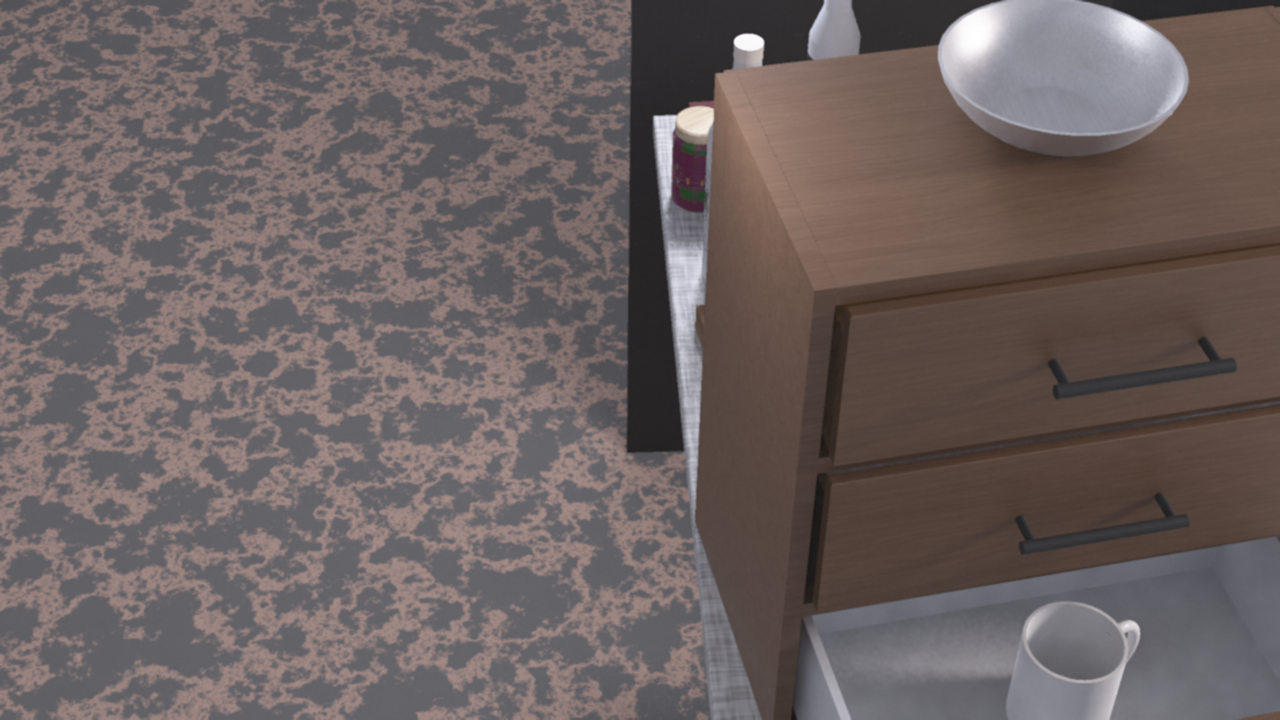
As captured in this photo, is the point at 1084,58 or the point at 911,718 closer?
the point at 1084,58

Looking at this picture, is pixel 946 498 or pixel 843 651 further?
pixel 843 651

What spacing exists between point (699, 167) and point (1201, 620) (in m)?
0.766

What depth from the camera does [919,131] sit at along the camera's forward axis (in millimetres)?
1454

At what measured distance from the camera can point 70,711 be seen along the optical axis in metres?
2.821

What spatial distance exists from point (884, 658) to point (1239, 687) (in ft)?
1.030

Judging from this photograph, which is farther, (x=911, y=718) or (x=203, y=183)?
(x=203, y=183)

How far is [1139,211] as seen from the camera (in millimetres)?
1384

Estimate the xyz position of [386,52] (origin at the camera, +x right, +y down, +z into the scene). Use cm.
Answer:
(-55.0, -66.7, 413.3)

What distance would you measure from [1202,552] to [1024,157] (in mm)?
534

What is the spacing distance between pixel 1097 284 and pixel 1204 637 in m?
0.521

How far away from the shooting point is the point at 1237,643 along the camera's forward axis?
1727mm

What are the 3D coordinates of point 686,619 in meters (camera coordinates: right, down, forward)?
(0.072, 0.404, 2.966)

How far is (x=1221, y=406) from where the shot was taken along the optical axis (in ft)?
4.899

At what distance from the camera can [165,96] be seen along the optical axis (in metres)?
4.000

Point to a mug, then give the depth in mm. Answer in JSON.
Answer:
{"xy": [1071, 655], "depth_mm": 1672}

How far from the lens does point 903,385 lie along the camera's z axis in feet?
4.522

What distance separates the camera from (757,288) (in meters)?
1.472
